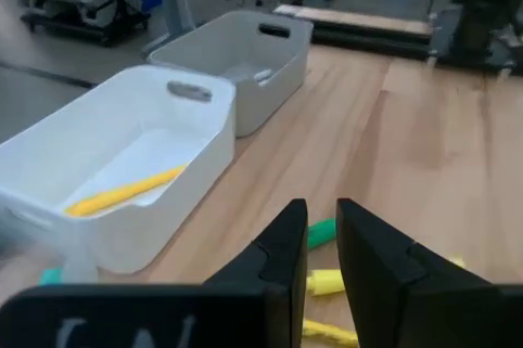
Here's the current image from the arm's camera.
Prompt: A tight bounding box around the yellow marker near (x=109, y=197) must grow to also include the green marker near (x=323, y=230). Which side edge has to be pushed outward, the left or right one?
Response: Right.

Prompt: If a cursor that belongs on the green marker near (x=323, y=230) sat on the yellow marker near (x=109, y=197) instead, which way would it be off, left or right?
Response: Left.

